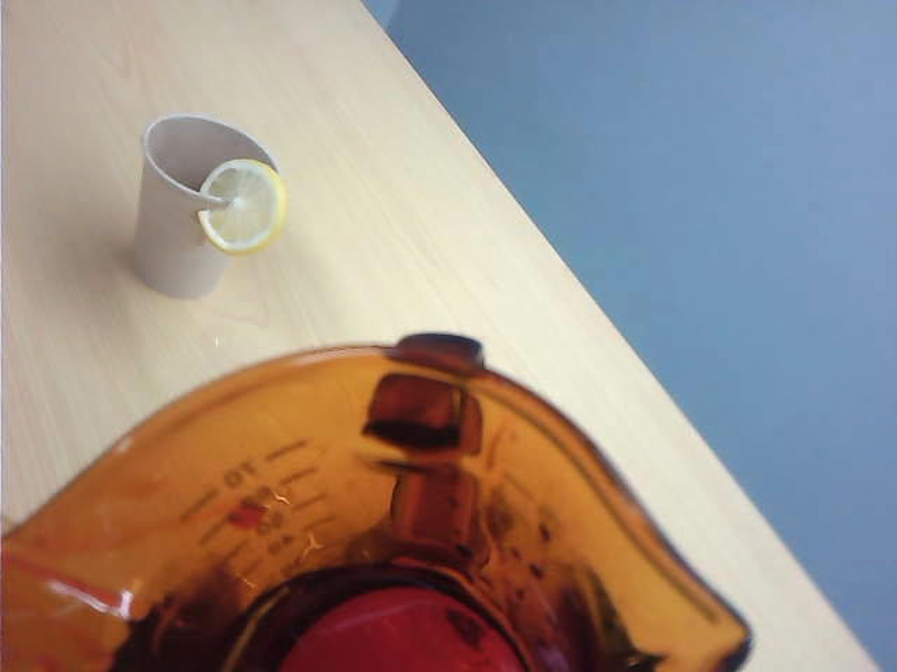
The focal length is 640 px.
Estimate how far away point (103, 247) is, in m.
0.400
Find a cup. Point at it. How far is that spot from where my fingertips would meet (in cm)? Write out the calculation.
Where the fingertips would meet: at (397, 581), depth ≈ 9.6 cm
Cup: at (175, 259), depth ≈ 37.6 cm
Forward = object depth − fingertip depth = 37.6 − 9.6 = 28.0 cm
Right of the fingertips ≈ -15.6 cm
Down from the fingertips ≈ -8.1 cm
Straight-line distance = √(forward² + right² + down²) = √(28.0² + (-15.6)² + (-8.1)²) = 33.1 cm
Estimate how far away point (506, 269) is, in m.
0.628
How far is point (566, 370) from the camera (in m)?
0.575
